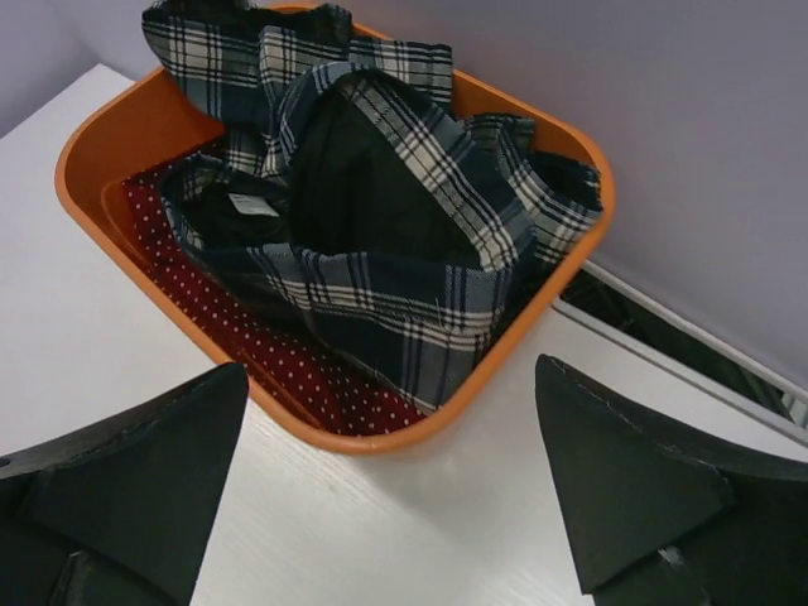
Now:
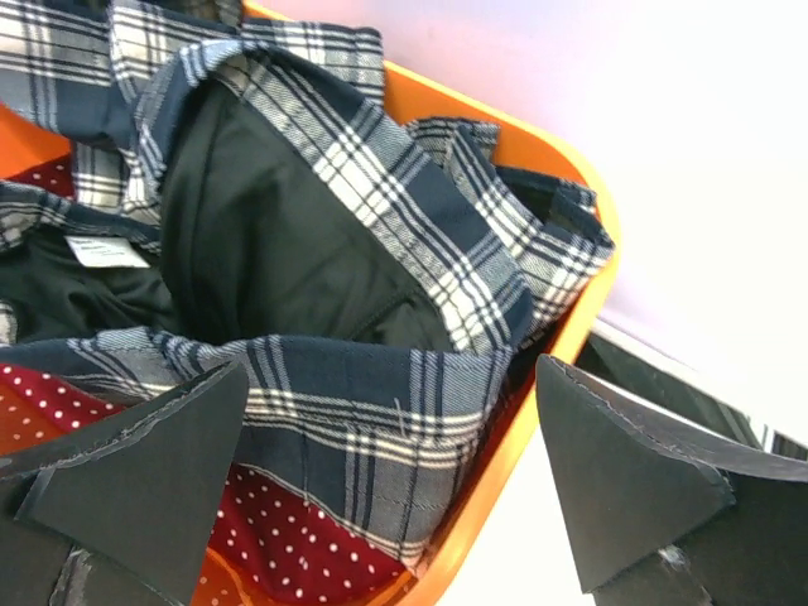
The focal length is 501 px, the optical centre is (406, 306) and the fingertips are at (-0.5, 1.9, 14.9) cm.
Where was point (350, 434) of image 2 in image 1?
[406, 323]
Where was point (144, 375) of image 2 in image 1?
[284, 274]
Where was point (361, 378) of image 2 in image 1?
[415, 283]
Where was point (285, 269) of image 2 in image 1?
[373, 219]
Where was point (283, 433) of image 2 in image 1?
[364, 322]
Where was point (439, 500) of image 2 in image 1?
[463, 375]
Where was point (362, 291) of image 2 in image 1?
[425, 236]
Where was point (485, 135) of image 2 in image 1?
[524, 127]
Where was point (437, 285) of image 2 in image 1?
[477, 236]
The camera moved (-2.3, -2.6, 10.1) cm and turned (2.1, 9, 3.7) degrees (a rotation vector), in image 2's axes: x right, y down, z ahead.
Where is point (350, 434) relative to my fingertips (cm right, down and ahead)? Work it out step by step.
Match in image 1: (406, 323)
Lens distortion: small
Without the rotation = (406, 323) rotated by (-2.1, -9, -3.7) degrees = (328, 344)
Shift in y = 344 − 434 = -90 px
Pixels from centre = 344 − 306 = 38 px
Depth = (focal length × move down − pixels from centre × move ahead) / shift = (501 × (-2.6) − 38 × 10.1) / (-90) = (-1302.6 − 383.8) / (-90) = -1686.4 / (-90) = 18.7 cm
Right of the camera = (x − centre x) × depth / focal length = (350 − 406) × 18.7 / 501 = -2.1 cm
Down from the camera = (y − centre y) × depth / focal length = (434 − 306) × 18.7 / 501 = 4.8 cm
From the fingertips = (right, down, depth) − fingertips = (-2.1, 4.8, 18.7) − (-0.5, 1.9, 14.9) = (-1.6, 2.9, 3.8) cm
Would closing now pinch that exact spot? no
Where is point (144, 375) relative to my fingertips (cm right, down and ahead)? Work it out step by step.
Match in image 1: (284, 274)
Lens distortion: small
Without the rotation = (284, 274) rotated by (-2.1, -9, -3.7) degrees = (196, 302)
Shift in y = 302 − 375 = -73 px
Pixels from centre = 302 − 306 = -4 px
Depth = (focal length × move down − pixels from centre × move ahead) / shift = (501 × (-2.6) − (-4) × 10.1) / (-73) = (-1302.6 − (-40.4)) / (-73) = -1262.2 / (-73) = 17.3 cm
Right of the camera = (x − centre x) × depth / focal length = (144 − 406) × 17.3 / 501 = -9.0 cm
Down from the camera = (y − centre y) × depth / focal length = (375 − 306) × 17.3 / 501 = 2.4 cm
From the fingertips = (right, down, depth) − fingertips = (-9.0, 2.4, 17.3) − (-0.5, 1.9, 14.9) = (-8.5, 0.5, 2.4) cm
Would closing now pinch that exact spot? no
